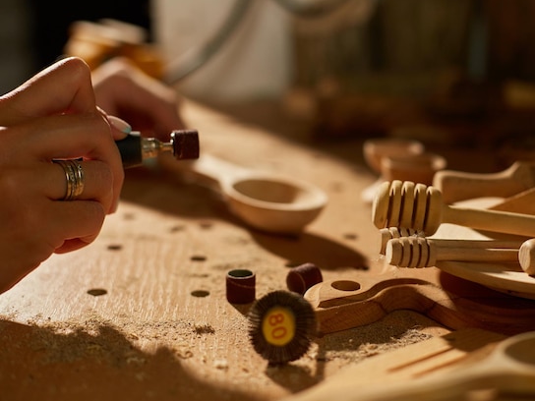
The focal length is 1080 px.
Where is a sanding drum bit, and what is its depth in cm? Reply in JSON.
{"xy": [156, 146], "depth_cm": 58.7}
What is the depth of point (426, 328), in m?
0.541
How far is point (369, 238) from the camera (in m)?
0.688
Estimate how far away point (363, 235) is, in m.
0.693
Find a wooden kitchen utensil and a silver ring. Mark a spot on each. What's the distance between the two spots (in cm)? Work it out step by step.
Wooden kitchen utensil: pixel (259, 194), depth ≈ 70.9 cm
Silver ring: pixel (72, 178), depth ≈ 52.9 cm
Offset in the image plane ≈ 8.4 cm
Depth offset = 70.9 - 52.9 = 18.0 cm
Straight-line distance = √(offset in the image plane² + depth offset²) = √(8.4² + 18.0²) = 19.9 cm
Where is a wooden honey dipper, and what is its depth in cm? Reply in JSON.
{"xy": [448, 242], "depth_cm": 52.9}
